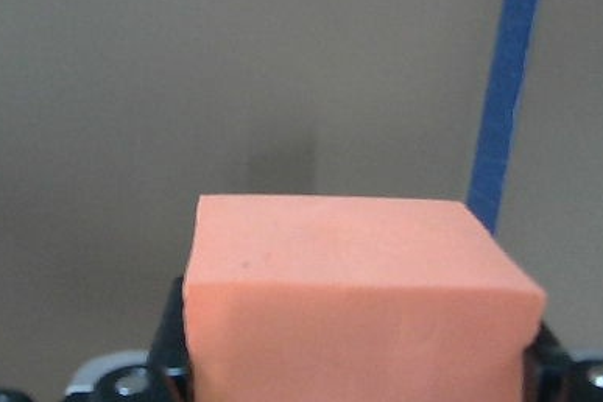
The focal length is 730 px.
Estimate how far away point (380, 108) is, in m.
0.220
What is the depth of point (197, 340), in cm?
12.4
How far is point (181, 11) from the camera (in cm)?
21.4
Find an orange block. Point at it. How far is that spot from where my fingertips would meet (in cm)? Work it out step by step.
Where the fingertips would meet: pixel (342, 314), depth ≈ 15.9 cm
Orange block: pixel (362, 327), depth ≈ 12.5 cm
Forward = object depth − fingertip depth = 12.5 − 15.9 = -3.4 cm
Right of the fingertips ≈ 0.1 cm
Down from the fingertips ≈ -0.6 cm
Straight-line distance = √(forward² + right² + down²) = √((-3.4)² + 0.1² + (-0.6)²) = 3.5 cm
